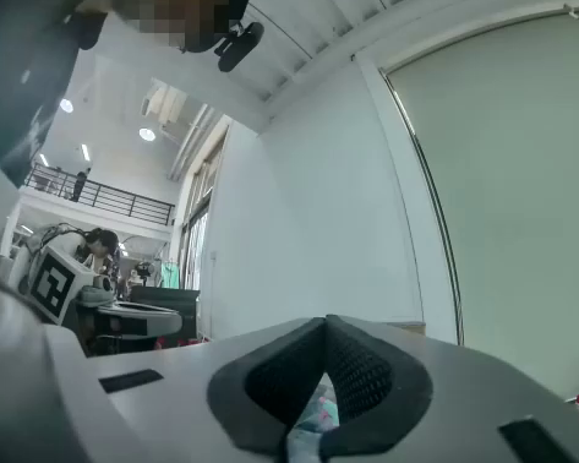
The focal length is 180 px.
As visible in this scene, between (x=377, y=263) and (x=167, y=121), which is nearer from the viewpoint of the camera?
(x=377, y=263)

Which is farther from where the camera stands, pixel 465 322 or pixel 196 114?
pixel 196 114

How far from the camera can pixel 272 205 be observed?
1.402 metres

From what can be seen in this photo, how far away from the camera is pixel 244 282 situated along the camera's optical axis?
149.5 cm

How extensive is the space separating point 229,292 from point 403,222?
5.093 feet

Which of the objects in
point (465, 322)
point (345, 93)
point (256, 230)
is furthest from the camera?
point (256, 230)

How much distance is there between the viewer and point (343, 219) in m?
0.881

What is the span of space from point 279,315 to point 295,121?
1490 mm

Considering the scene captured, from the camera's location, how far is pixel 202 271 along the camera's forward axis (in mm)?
2347

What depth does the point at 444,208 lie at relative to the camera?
0.646 metres

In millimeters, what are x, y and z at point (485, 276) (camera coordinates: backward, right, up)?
(-474, 757, -191)

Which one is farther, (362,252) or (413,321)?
(362,252)

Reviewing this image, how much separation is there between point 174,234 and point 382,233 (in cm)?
583.5

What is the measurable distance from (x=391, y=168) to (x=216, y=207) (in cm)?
220.8

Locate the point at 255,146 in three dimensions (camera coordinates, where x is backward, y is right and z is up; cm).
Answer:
(-193.6, -39.6, 92.1)

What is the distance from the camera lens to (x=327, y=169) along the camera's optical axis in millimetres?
1037

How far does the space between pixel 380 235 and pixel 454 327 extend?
0.449m

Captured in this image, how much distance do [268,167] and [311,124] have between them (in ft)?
1.729

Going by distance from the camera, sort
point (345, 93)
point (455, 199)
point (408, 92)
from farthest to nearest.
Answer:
1. point (345, 93)
2. point (408, 92)
3. point (455, 199)

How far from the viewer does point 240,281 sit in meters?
1.541

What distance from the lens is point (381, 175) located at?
2.498 feet

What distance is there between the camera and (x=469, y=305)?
49.7 cm

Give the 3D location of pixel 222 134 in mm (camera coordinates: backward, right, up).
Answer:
(-4382, -1783, 2436)
